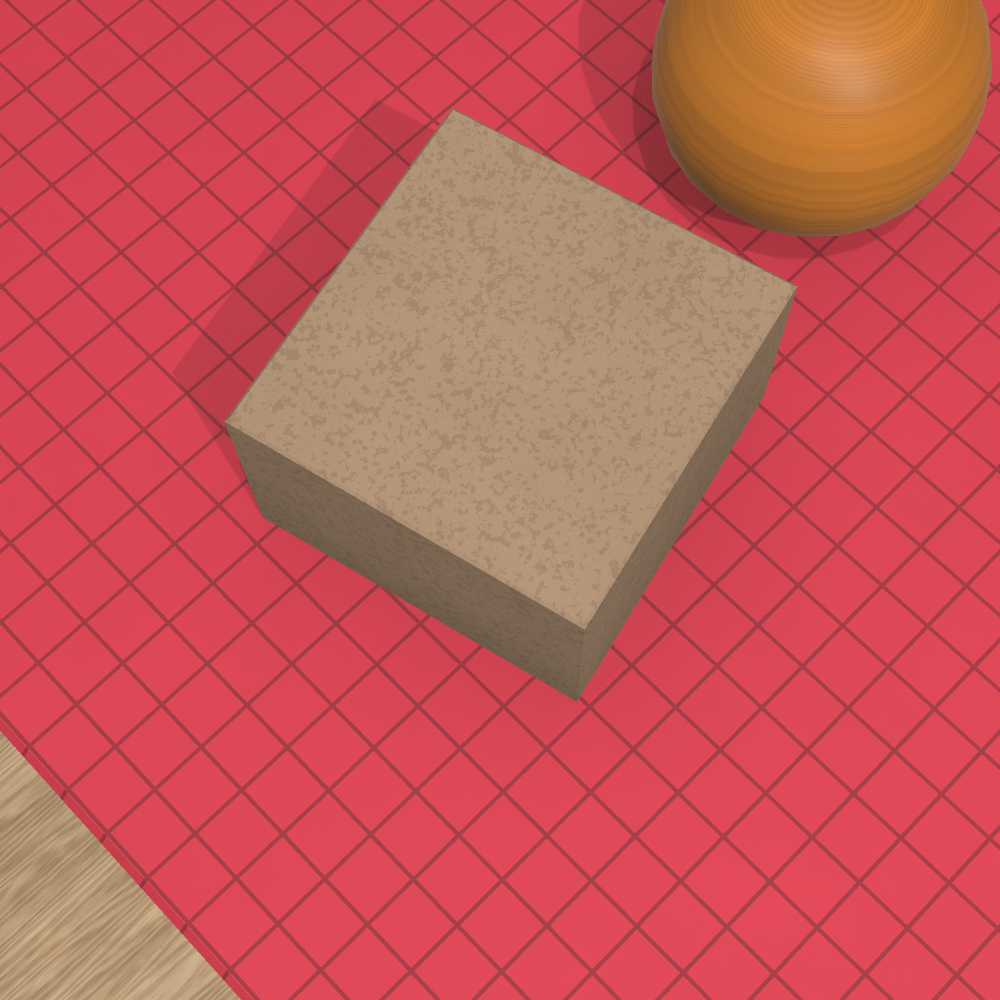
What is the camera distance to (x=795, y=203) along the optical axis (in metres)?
0.412

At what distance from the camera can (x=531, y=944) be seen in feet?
1.284

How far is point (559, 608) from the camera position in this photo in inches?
14.05

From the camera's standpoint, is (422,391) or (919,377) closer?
(422,391)

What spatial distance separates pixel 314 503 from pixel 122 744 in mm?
76

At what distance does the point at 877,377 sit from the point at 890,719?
8.8 centimetres

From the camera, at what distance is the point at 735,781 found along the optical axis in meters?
0.404

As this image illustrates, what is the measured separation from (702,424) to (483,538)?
53 millimetres

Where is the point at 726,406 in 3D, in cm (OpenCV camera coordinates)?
(4.9, -2.0, 37.9)

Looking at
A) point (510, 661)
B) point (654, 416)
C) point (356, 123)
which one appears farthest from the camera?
point (356, 123)

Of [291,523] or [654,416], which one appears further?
[291,523]

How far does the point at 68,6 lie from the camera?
0.485m

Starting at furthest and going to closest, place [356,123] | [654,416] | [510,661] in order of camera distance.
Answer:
[356,123], [510,661], [654,416]

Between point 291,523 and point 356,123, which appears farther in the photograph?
point 356,123

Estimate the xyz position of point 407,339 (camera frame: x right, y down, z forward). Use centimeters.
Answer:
(-2.0, -3.5, 38.0)

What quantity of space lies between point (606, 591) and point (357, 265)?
93 millimetres

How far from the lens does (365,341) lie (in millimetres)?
380

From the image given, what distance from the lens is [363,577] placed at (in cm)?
42.3

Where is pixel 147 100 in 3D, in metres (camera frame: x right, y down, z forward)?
(-0.096, -0.108, 0.473)

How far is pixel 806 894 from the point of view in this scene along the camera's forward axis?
394 mm

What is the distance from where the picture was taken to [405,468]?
369 millimetres

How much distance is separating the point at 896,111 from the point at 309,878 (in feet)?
0.719

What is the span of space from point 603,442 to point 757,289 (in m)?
0.050
